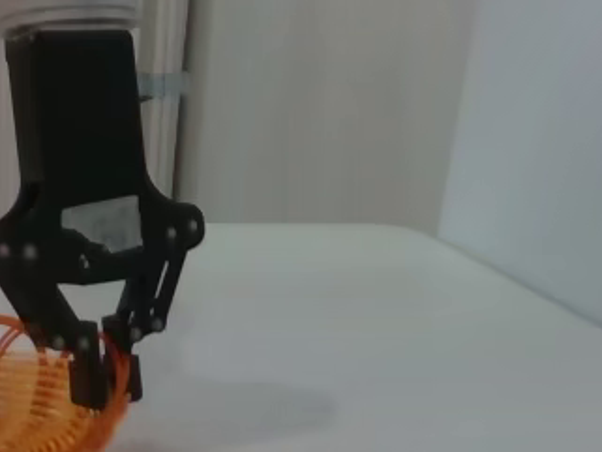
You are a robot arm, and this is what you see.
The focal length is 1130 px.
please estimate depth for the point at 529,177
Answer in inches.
31.5 in
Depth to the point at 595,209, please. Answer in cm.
73.3 cm
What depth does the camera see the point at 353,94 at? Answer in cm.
136.3 cm
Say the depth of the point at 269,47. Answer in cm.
161.1 cm
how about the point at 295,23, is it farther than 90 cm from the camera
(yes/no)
Yes
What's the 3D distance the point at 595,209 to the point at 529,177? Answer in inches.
3.0 in
